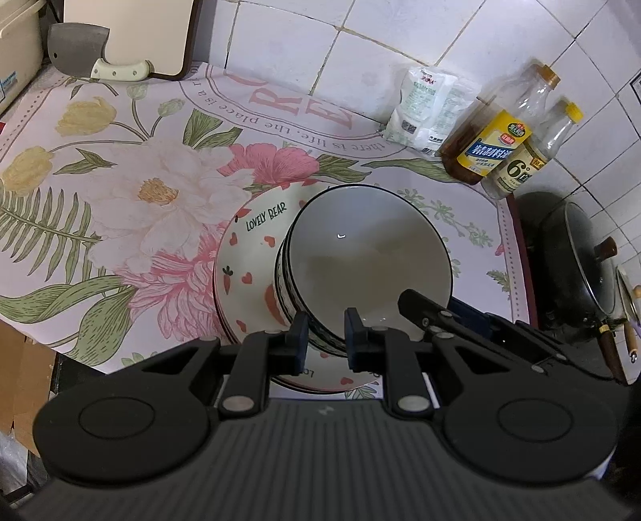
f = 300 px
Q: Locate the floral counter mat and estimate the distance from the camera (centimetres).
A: (120, 192), 27.6 cm
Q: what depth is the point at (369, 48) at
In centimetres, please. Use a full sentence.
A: Seen from the camera, the point at (369, 48) lies at a depth of 36.8 cm.
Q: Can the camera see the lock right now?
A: no
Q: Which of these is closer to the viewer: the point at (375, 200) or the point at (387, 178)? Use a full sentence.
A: From the camera's viewpoint, the closer of the point at (375, 200) and the point at (387, 178) is the point at (375, 200).
